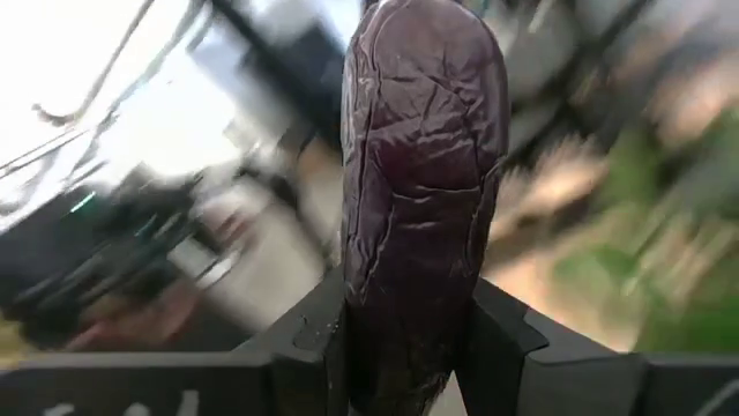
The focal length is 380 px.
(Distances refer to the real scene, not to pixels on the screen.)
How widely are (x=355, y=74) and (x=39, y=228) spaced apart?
251.8 centimetres

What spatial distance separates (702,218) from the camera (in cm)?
52.1

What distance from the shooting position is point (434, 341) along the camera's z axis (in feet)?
0.272

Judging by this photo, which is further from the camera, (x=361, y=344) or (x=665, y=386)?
(x=361, y=344)

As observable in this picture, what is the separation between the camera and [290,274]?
349.0 cm

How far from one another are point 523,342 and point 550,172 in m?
0.828

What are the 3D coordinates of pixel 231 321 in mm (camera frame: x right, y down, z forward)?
(-877, 723, 2444)

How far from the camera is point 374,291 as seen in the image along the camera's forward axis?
0.078 m

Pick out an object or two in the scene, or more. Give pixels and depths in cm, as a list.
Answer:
- dark purple eggplant (422, 173): 7.1 cm

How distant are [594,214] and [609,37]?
477 millimetres

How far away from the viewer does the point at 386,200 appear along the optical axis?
0.073 meters

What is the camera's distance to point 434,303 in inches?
3.12

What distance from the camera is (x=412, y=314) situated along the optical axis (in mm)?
80

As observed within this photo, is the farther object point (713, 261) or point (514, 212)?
point (514, 212)

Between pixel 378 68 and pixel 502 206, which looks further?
pixel 502 206

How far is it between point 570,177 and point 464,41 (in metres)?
0.786

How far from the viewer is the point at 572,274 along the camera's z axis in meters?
0.601

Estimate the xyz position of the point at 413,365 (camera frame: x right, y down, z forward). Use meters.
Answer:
(0.011, 0.035, 0.085)
